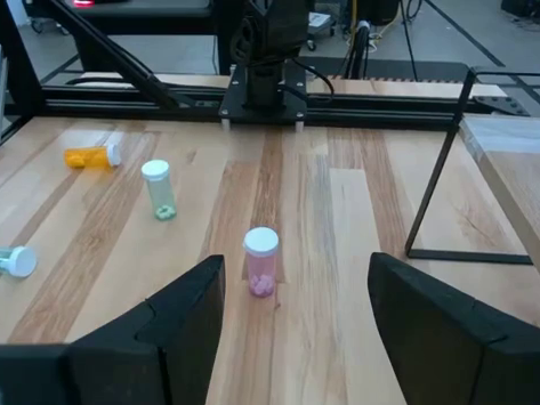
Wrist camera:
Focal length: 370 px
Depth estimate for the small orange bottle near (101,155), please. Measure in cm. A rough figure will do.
46 cm
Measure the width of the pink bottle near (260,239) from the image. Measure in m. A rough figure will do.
0.02 m
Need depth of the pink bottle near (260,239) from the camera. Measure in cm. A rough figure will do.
29 cm
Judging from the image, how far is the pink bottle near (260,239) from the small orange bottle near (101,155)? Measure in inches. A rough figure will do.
11 in
